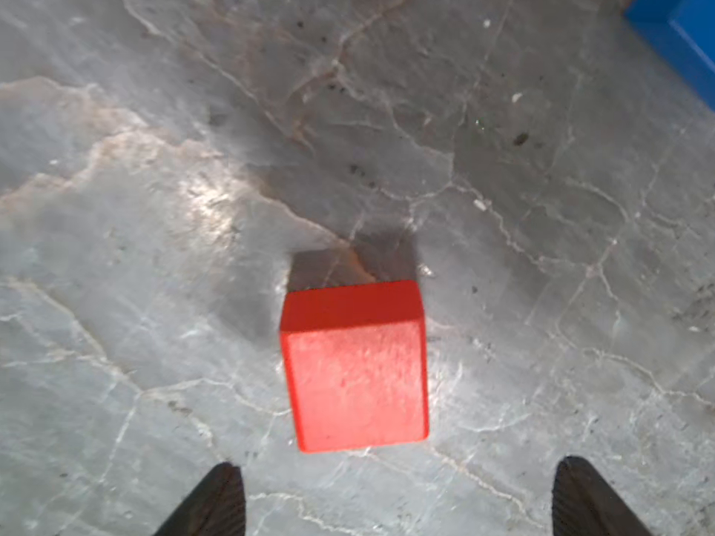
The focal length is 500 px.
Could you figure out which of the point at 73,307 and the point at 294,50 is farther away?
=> The point at 73,307.
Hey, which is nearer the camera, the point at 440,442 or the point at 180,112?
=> The point at 180,112.
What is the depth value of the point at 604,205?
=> 0.106 m.
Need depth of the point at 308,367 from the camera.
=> 0.106 m.
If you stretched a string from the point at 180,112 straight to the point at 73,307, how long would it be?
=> 0.049 m.
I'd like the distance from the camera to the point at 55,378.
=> 0.125 m.
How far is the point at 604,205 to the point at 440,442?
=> 0.071 m.
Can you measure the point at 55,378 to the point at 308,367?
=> 0.063 m.
